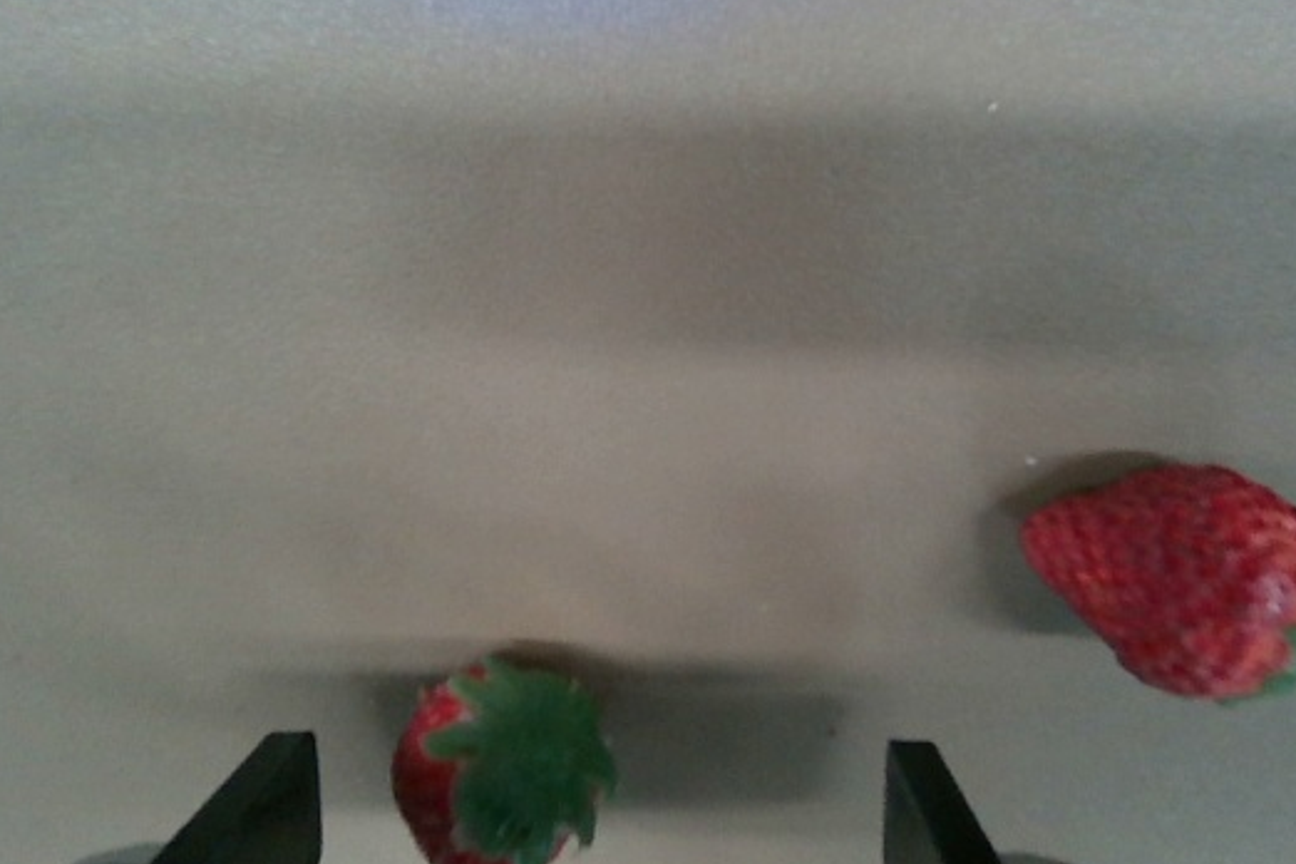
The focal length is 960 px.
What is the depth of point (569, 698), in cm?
14.6
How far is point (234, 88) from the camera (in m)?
0.125
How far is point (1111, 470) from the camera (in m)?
0.140
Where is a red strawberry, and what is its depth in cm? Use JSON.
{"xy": [1200, 572], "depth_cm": 12.2}
